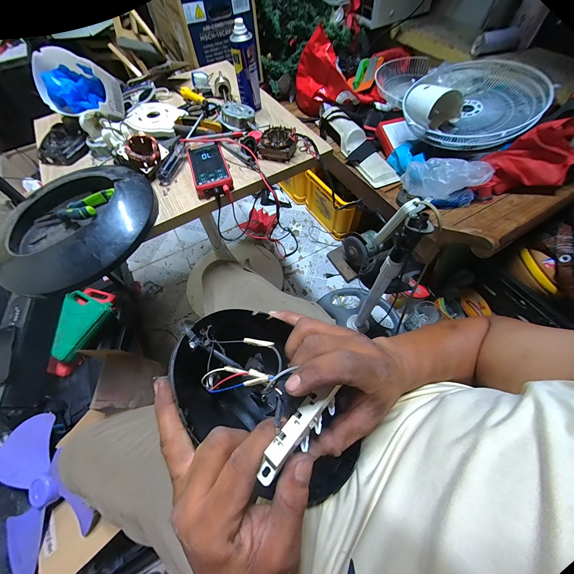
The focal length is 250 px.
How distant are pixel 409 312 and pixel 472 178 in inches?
22.88

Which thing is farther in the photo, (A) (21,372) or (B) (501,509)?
(A) (21,372)

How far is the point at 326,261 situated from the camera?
4.290 ft

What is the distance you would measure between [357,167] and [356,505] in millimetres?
1081

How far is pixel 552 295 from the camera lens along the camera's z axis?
0.84 metres

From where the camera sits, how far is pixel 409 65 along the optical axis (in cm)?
120.4

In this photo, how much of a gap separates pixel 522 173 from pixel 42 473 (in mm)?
1612

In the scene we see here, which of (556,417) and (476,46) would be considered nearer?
(556,417)

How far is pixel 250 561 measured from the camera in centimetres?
16.2

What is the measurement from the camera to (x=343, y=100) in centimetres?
110.2

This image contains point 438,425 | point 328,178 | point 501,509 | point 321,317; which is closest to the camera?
point 501,509

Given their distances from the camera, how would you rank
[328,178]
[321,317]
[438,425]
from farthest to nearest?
1. [328,178]
2. [321,317]
3. [438,425]

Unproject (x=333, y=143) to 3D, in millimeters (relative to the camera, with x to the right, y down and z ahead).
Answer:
(209, -649, 1125)

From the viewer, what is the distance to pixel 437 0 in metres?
1.16

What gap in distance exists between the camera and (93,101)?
1.871 ft

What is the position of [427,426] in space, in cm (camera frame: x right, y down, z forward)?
(12.5, 12.4, 22.2)

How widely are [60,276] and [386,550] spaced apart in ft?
1.83

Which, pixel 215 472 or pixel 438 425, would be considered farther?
pixel 438 425

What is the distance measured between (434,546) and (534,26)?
5.433ft

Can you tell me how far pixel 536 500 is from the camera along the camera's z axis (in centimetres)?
15.1

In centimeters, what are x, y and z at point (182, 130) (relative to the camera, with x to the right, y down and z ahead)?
(-24.8, -37.3, 59.3)

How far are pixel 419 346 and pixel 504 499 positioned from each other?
0.16 meters

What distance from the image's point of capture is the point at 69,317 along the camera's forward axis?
0.86 metres
